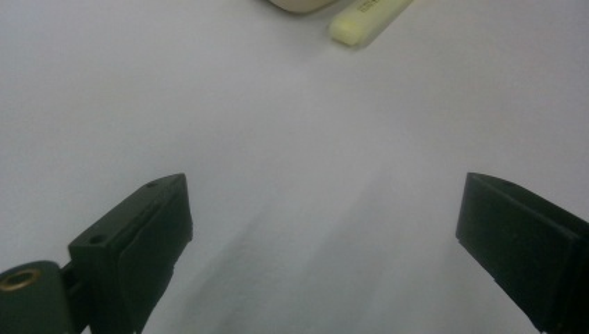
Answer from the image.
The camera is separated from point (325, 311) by 11.6 centimeters.
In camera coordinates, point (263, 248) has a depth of 12.8 centimeters.
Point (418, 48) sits 20.2 centimeters from the camera.
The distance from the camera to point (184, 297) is 11.7 centimeters.
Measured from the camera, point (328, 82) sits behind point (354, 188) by 3.8 centimeters.
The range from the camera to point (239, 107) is 17.1 centimeters.
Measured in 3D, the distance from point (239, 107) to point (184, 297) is 10.1 centimeters.
